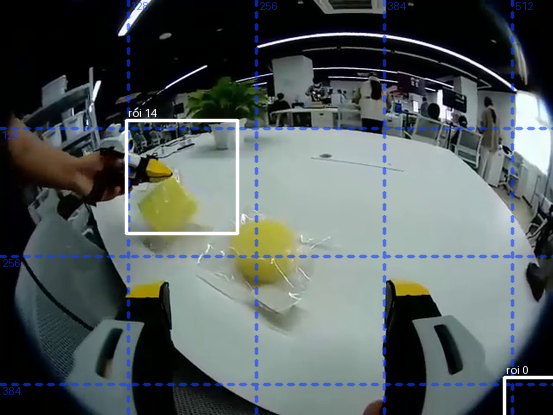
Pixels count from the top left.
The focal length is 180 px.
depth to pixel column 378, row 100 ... 1.977 meters.
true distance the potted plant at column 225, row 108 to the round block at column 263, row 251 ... 0.677 meters.
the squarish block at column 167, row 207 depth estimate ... 0.265 meters.
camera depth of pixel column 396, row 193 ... 0.339 meters.
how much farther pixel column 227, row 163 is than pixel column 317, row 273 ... 0.388 meters.
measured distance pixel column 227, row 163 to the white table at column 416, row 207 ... 0.560 meters.
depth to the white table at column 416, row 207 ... 0.288 meters.
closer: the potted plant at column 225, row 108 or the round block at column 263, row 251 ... The round block.
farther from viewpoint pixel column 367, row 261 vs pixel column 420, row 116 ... Pixel column 420, row 116.
